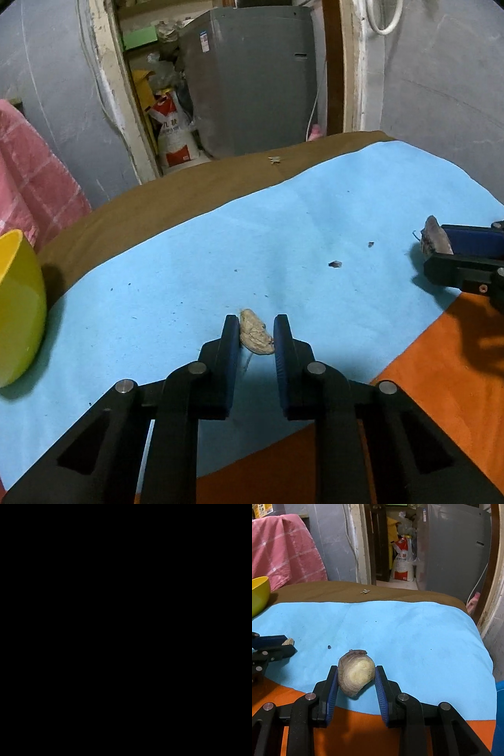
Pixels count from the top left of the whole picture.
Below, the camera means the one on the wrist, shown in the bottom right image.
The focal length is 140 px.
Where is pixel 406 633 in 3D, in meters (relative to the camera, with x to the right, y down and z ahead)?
(0.032, 0.003, 0.155)

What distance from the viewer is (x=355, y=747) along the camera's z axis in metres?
0.08

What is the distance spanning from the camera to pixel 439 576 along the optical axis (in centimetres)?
90.9

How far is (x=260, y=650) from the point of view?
0.12m

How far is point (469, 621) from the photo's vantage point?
15.8cm

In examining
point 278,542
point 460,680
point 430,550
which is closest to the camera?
point 460,680

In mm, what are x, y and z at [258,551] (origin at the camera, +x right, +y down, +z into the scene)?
(-349, -248, 265)

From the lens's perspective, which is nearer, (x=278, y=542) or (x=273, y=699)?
(x=273, y=699)

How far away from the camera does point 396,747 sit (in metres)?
0.07

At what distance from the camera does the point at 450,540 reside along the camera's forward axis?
70.7 cm

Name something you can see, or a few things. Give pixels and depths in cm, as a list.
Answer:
- orange cloth (356, 737): 8.2 cm
- cut vegetable stump (356, 672): 10.7 cm
- dry scrap (365, 591): 22.7 cm

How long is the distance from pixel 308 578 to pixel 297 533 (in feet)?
0.69

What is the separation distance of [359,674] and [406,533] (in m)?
1.59

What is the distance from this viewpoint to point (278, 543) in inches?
12.69

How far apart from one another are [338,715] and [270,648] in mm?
112

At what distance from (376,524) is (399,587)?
2.183 feet

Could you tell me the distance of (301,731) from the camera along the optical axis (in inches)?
1.72

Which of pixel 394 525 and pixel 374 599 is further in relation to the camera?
pixel 394 525
